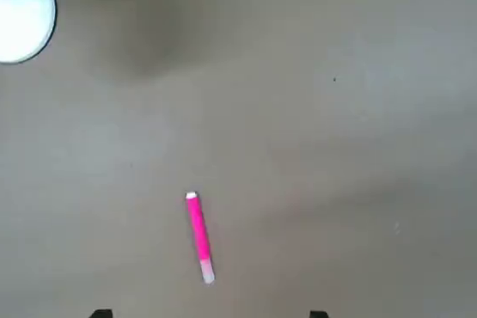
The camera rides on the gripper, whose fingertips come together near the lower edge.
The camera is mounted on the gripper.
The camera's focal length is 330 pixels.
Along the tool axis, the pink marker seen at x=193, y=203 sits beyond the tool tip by 31.1 centimeters.
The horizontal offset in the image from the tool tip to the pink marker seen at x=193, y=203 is 4.9 centimeters to the left.
